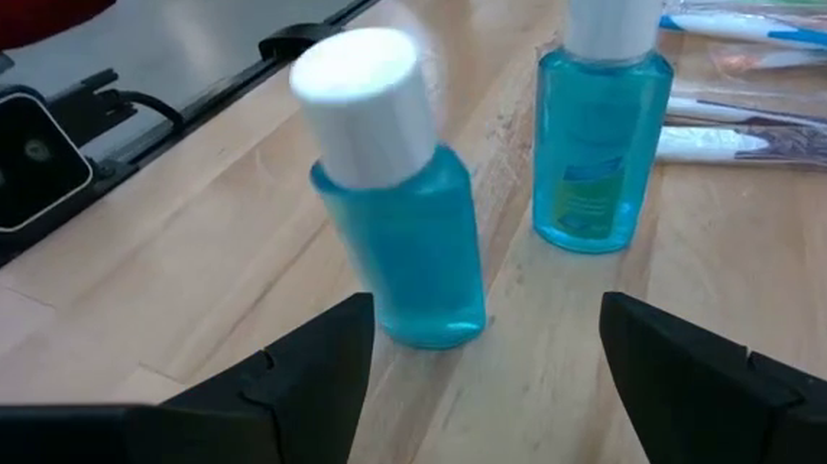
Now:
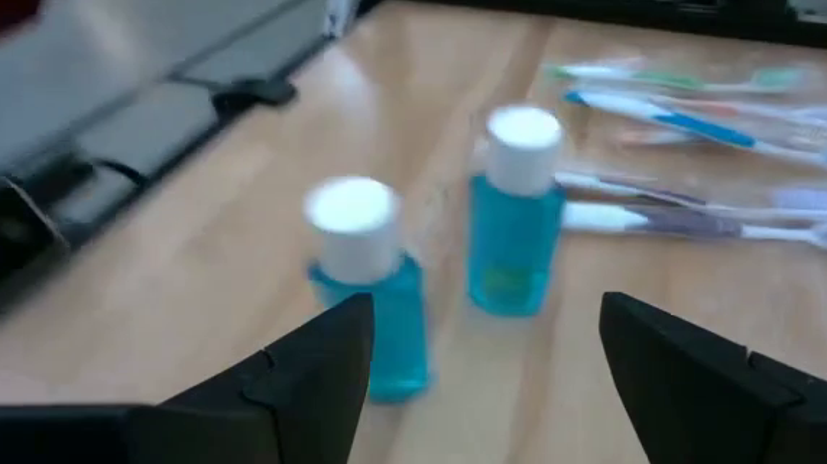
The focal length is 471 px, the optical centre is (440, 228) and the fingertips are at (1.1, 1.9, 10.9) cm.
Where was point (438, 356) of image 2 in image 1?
[497, 297]
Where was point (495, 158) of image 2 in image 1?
[573, 12]
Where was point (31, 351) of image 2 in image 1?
[49, 281]
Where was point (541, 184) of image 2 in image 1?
[637, 42]
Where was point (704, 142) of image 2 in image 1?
out of view
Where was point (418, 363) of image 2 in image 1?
[470, 303]
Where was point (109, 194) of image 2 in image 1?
[145, 133]
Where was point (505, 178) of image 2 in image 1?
[587, 40]
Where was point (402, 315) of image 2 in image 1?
[440, 236]
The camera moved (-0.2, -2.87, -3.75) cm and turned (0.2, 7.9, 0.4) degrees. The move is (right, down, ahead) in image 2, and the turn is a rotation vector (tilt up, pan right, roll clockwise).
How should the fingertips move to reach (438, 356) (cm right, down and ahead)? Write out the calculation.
Match in image 1: (497, 297)
Lens distortion: small
Corrected for the turn = (497, 297) rotated by (-0.2, -7.9, -0.4) degrees = (432, 298)
Disparity in y = 298 − 356 = -58 px
Pixels from centre = 298 − 228 = 70 px
Depth = (focal length × move down − pixels from centre × move ahead) / disparity = (471 × (-2.87) − 70 × (-3.75)) / (-58) = (-1351.77 − (-262.5)) / (-58) = -1089.27 / (-58) = 18.8 cm
Right of the camera = (x − centre x) × depth / focal length = (438 − 440) × 18.8 / 471 = -0.1 cm
Down from the camera = (y − centre y) × depth / focal length = (356 − 228) × 18.8 / 471 = 5.1 cm
Offset = (right, down, depth) − fingertips = (-0.1, 5.1, 18.8) − (1.1, 1.9, 10.9) = (-1.2, 3.2, 7.9) cm
Between the fingers? no
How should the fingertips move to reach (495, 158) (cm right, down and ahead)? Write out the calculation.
Match in image 1: (573, 12)
Lens distortion: small
Corrected for the turn = (573, 12) rotated by (-0.2, -7.9, -0.4) degrees = (504, 19)
Disparity in y = 19 − 158 = -139 px
Pixels from centre = 19 − 228 = -209 px
Depth = (focal length × move down − pixels from centre × move ahead) / disparity = (471 × (-2.87) − (-209) × (-3.75)) / (-139) = (-1351.77 − 783.75) / (-139) = -2135.52 / (-139) = 15.4 cm
Right of the camera = (x − centre x) × depth / focal length = (495 − 440) × 15.4 / 471 = 1.8 cm
Down from the camera = (y − centre y) × depth / focal length = (158 − 228) × 15.4 / 471 = -2.3 cm
Offset = (right, down, depth) − fingertips = (1.8, -2.3, 15.4) − (1.1, 1.9, 10.9) = (0.7, -4.2, 4.5) cm
Between the fingers? no
